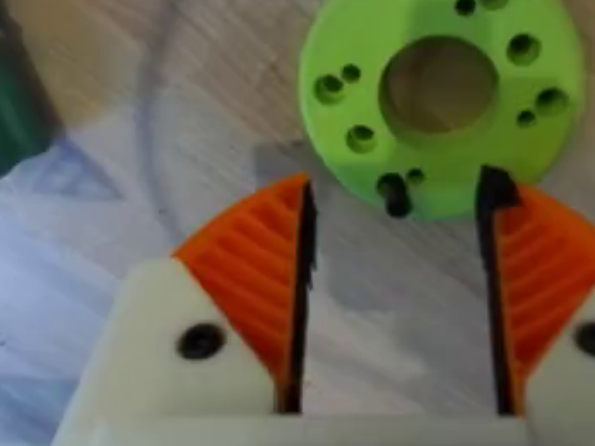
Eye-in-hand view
Input: distance from camera to the small black screw @ column 399, row 195?
A) 21 cm
B) 43 cm
Output: A) 21 cm
Input: distance from camera to the spot at column 464, row 253?
A) 13 cm
B) 24 cm
C) 46 cm
Output: B) 24 cm
Input: distance from camera to the spot at column 447, row 359?
A) 16 cm
B) 26 cm
C) 45 cm
Output: B) 26 cm
Input: distance from camera to the spot at column 115, row 52?
A) 23 cm
B) 7 cm
C) 12 cm
D) 4 cm
Output: A) 23 cm
